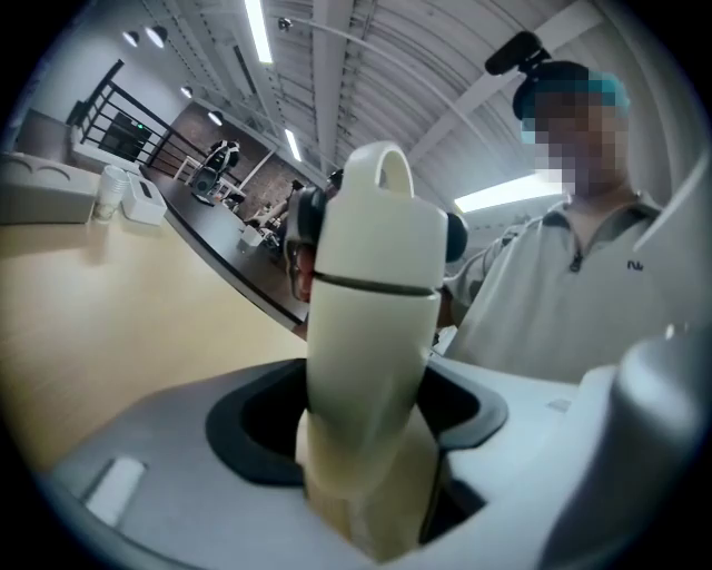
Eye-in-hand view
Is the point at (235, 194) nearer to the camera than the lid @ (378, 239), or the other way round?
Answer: Closer: the lid @ (378, 239)
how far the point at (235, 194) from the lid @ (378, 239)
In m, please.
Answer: roughly 3.74 m
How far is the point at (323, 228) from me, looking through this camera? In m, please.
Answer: The depth is 0.07 m.
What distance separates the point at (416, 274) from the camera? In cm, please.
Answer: Somewhere near 7 cm.
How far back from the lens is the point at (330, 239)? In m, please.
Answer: The point at (330, 239) sits about 0.08 m away.
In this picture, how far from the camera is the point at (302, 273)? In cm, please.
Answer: The depth is 11 cm.
